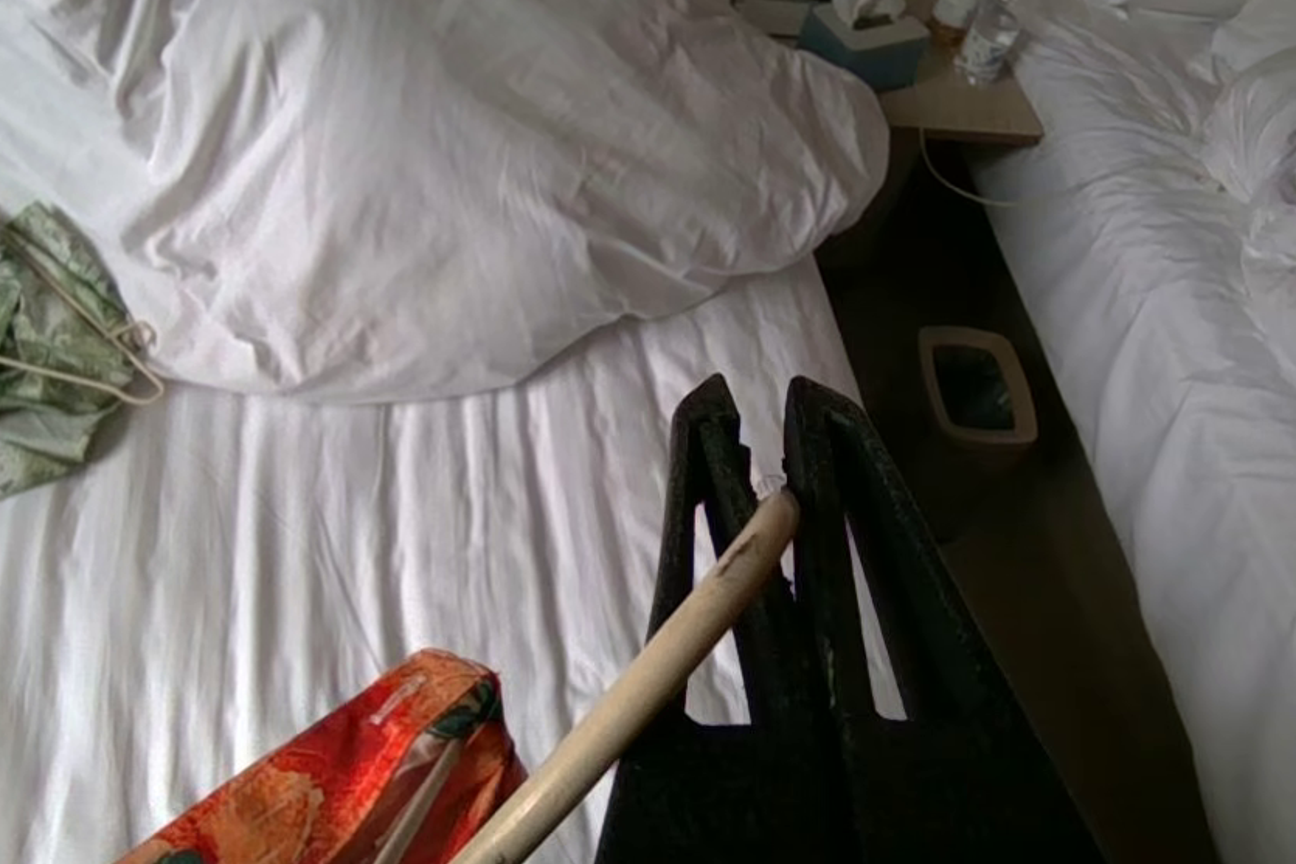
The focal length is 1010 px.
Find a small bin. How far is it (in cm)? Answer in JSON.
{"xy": [980, 438], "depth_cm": 142.8}
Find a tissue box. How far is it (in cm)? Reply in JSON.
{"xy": [876, 50], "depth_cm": 142.8}
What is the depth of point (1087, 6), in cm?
162.7
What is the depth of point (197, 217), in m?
0.803
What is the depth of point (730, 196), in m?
0.964
